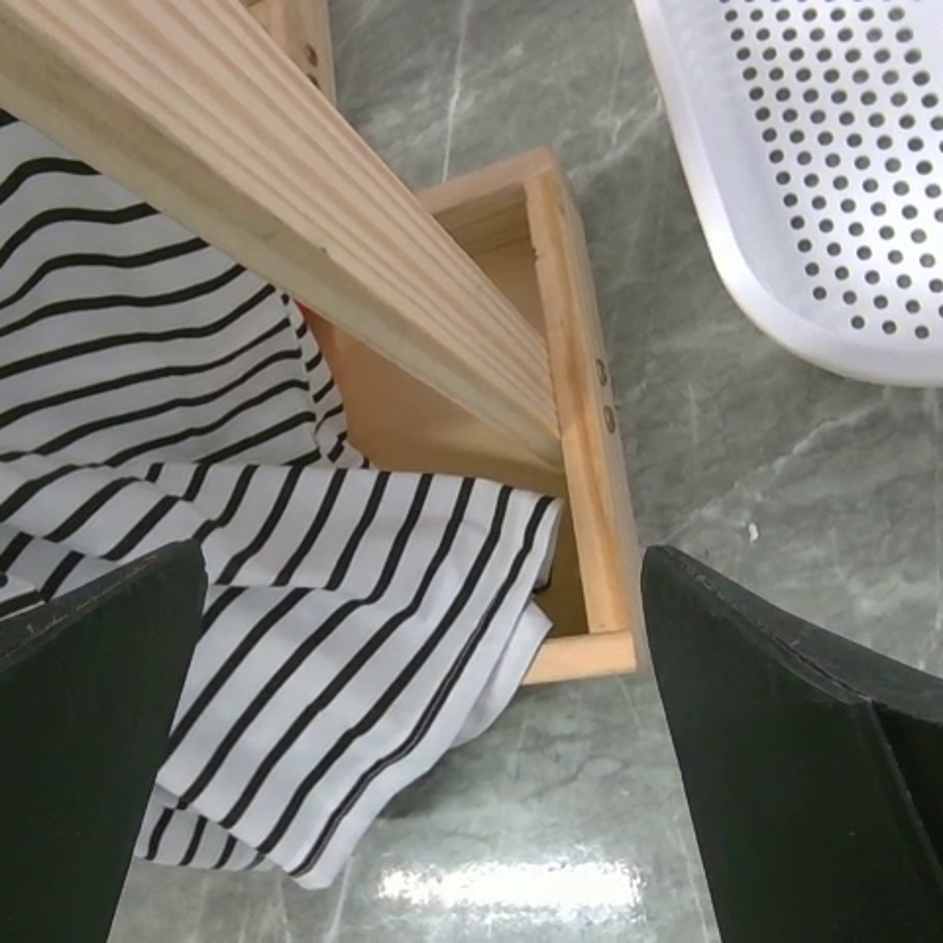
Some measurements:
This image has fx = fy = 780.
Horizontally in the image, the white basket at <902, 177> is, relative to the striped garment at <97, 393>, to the right.
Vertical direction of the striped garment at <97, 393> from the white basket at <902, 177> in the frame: down
